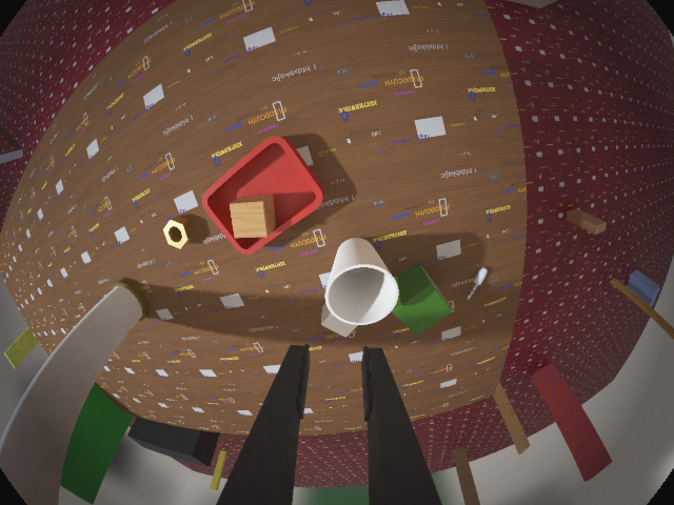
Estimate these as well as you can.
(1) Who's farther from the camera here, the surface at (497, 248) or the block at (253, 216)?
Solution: the surface at (497, 248)
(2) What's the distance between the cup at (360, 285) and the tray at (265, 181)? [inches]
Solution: 7 inches
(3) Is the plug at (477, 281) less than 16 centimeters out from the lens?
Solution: no
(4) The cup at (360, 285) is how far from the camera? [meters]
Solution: 0.31 meters
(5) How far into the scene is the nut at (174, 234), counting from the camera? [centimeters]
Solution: 31 centimeters
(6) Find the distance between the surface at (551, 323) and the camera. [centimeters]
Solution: 130 centimeters
